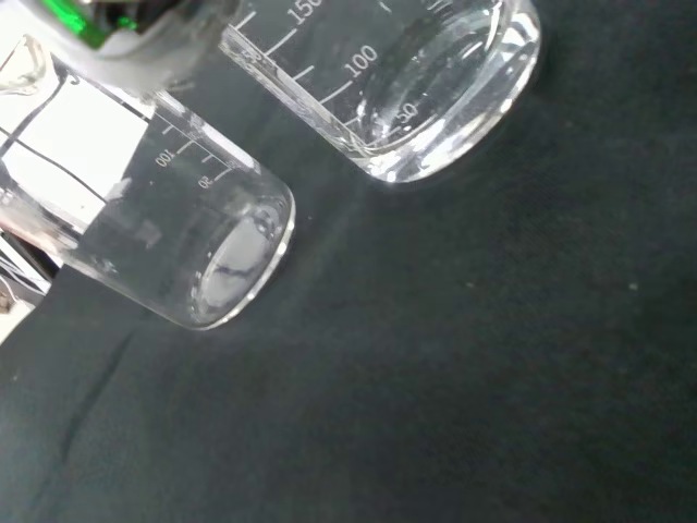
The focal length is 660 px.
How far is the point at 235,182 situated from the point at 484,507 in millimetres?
140

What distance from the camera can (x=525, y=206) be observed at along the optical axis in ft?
0.468

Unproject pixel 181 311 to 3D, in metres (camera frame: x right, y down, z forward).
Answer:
(-0.056, 0.016, 0.221)

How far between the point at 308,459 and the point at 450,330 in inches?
1.71

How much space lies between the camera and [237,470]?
0.167 m

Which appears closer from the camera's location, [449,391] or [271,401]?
[449,391]

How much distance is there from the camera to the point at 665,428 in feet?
0.308

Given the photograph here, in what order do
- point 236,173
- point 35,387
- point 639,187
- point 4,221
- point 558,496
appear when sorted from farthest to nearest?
point 35,387
point 236,173
point 4,221
point 639,187
point 558,496

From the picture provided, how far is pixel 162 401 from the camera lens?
0.222m

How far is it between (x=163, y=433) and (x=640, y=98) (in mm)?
162

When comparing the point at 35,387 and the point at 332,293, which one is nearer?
the point at 332,293

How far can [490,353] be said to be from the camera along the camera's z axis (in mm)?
126

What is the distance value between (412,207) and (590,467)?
9.1cm

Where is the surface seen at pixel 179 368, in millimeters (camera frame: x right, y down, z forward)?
(-59, 36, 227)

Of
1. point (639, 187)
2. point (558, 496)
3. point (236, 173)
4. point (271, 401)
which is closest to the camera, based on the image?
point (558, 496)

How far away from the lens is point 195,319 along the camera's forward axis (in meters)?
0.223

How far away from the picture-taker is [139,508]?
192mm

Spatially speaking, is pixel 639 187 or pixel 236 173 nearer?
pixel 639 187

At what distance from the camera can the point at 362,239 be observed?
0.186 meters

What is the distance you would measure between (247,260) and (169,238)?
26mm

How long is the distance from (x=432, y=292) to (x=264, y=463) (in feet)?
0.191

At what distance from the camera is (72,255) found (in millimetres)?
202

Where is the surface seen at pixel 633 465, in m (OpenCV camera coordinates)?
(0.040, 0.029, 0.094)
